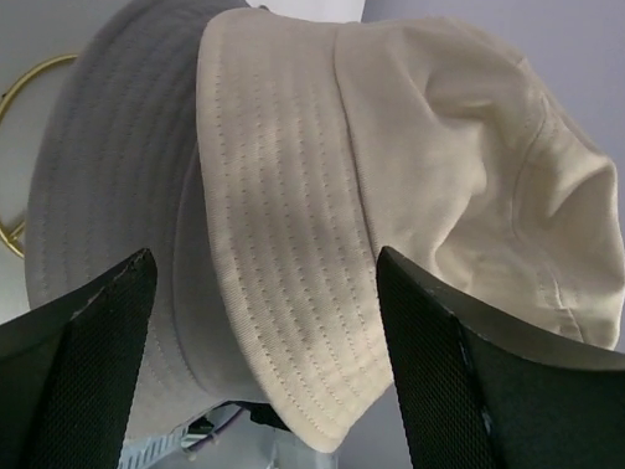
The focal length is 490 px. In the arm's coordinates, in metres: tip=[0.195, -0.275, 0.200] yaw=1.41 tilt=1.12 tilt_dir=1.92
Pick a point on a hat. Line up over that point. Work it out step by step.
Hat: at (412, 135)
Going straight down, the gripper lands at: (225, 247)
Error right in the picture ≈ 0.062 m
Error up in the picture ≈ 0.026 m
Picture right, in the arm's axes = (cos(yaw), sin(yaw)) = (cos(1.41), sin(1.41)) = (0.160, 0.987)
Picture up, in the arm's axes = (-sin(yaw), cos(yaw)) = (-0.987, 0.160)
Move = error right × picture right + error up × picture up = 0.062 × (0.160, 0.987) + 0.026 × (-0.987, 0.160) = (-0.016, 0.065) m
Goal = tip + move = (0.195, -0.275) + (-0.016, 0.065) = (0.179, -0.210) m
Length of the move = √((-0.016)² + 0.065²) = 0.067 m
Already lined up (within 0.02 m)? 0.067 ≥ 0.02, so no
